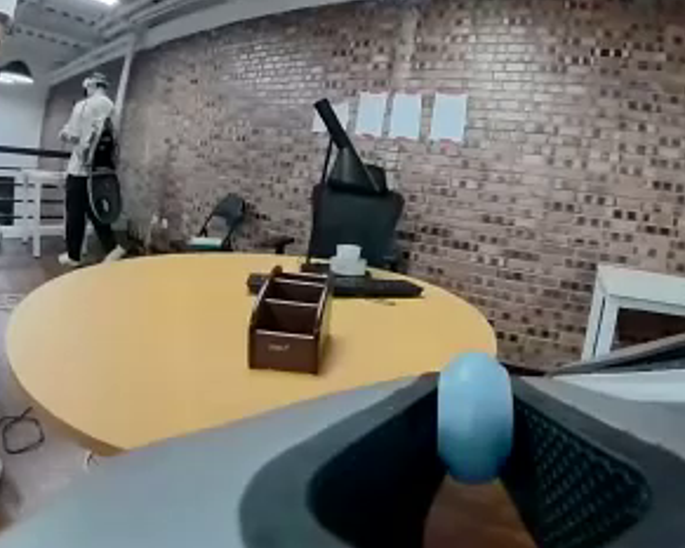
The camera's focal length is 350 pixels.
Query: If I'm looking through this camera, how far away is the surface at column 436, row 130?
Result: 1.98 metres
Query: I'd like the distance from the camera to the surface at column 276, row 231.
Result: 2.89 metres
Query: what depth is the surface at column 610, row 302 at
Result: 1.10 metres
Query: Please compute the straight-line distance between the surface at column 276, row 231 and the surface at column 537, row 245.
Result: 1.96 metres
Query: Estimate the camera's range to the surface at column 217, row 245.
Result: 2.83 metres
